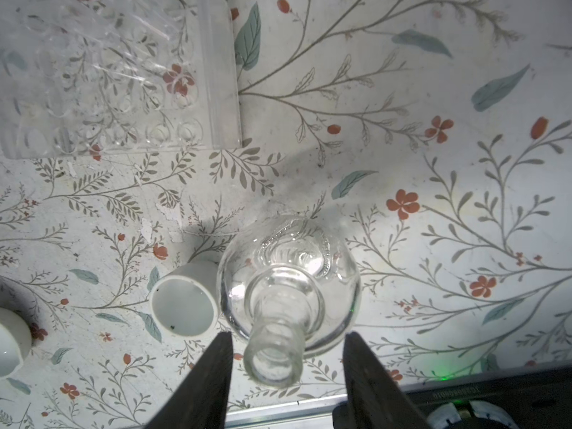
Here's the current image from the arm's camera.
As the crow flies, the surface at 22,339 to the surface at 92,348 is fifty-one millimetres.
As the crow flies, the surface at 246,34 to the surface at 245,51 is eight millimetres.
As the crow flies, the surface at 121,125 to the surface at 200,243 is ninety-four millimetres.
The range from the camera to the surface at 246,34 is one hundred forty-three millimetres.
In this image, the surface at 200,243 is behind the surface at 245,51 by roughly thirty-seven millimetres.
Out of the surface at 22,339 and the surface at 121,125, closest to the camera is the surface at 121,125.
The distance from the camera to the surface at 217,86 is one hundred fifty-one millimetres.
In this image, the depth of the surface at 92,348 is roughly two hundred twenty-four millimetres.
